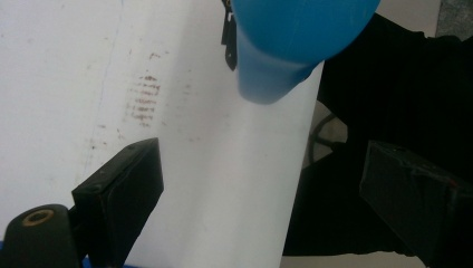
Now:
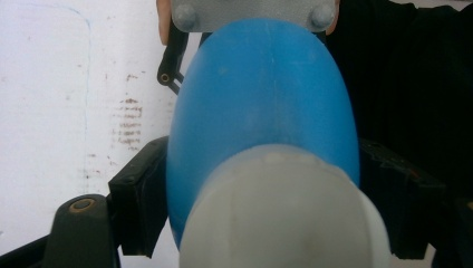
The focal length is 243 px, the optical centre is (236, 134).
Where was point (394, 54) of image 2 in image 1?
[405, 72]
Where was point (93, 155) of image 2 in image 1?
[103, 126]
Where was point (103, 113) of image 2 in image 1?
[120, 86]
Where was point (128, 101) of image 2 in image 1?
[148, 78]
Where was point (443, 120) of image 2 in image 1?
[451, 134]
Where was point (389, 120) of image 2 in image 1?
[397, 133]
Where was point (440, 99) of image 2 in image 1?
[449, 115]
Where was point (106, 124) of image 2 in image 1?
[122, 97]
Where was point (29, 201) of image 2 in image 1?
[28, 165]
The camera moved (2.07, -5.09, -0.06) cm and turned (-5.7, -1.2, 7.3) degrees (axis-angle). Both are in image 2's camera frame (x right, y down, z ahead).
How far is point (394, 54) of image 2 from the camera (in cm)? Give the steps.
Match in image 1: (405, 72)
Lens distortion: small
Corrected for the turn = (405, 72) rotated by (5.7, 1.2, -7.3) degrees = (408, 22)
Shift in y = 22 - 54 = -32 px
Pixels from centre = 22 - 134 = -112 px
Depth = (focal length × move down - pixels from centre × move ahead) / shift = (243 × (-5.09) - (-112) × (-0.06)) / (-32) = (-1236.87 - 6.72) / (-32) = -1243.59 / (-32) = 38.9 cm
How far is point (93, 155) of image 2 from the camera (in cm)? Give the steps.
Match in image 1: (103, 126)
Lens distortion: small
Corrected for the turn = (103, 126) rotated by (5.7, 1.2, -7.3) degrees = (107, 119)
Shift in y = 119 - 155 = -36 px
Pixels from centre = 119 - 134 = -15 px
Depth = (focal length × move down - pixels from centre × move ahead) / shift = (243 × (-5.09) - (-15) × (-0.06)) / (-36) = (-1236.87 - 0.9) / (-36) = -1237.77 / (-36) = 34.4 cm
